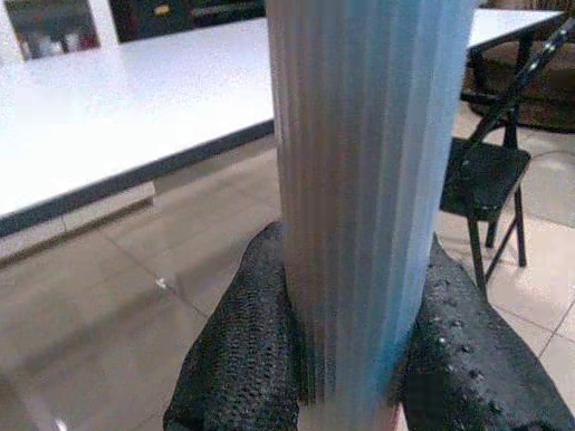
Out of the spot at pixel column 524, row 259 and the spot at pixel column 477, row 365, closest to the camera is the spot at pixel column 477, row 365.
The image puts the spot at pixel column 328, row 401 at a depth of seventy-eight millimetres.
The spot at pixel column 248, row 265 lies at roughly eighty-one millimetres from the camera.
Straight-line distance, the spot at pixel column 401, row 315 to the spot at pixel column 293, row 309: eighteen millimetres.
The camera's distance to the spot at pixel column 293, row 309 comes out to seventy-three millimetres.
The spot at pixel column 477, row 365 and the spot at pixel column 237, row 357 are thirty-three millimetres apart.
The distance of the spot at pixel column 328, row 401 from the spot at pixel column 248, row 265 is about twenty-seven millimetres.
